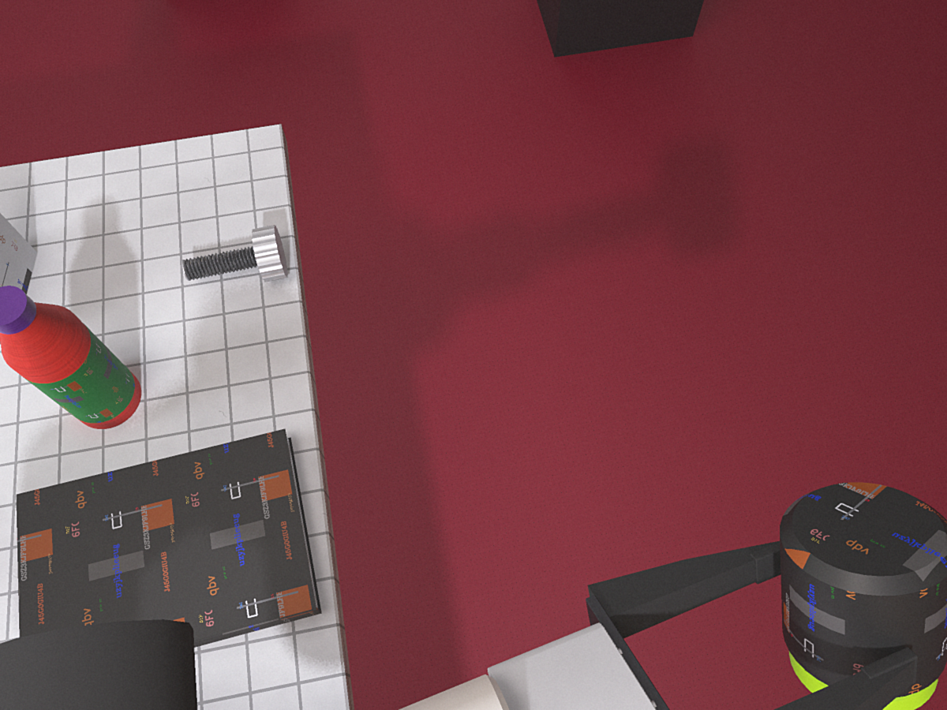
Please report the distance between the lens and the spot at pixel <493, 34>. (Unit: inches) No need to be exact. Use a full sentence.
In camera coordinates, the spot at pixel <493, 34> has a depth of 73 inches.
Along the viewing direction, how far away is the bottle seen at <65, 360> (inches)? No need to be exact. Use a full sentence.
The bottle seen at <65, 360> lies at roughly 23 inches from the camera.
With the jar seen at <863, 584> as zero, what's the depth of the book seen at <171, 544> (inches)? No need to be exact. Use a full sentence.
With the jar seen at <863, 584> set to zero depth, the book seen at <171, 544> sits at 10 inches.
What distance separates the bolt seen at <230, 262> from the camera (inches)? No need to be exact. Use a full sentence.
The bolt seen at <230, 262> appears at a camera distance of 28 inches.
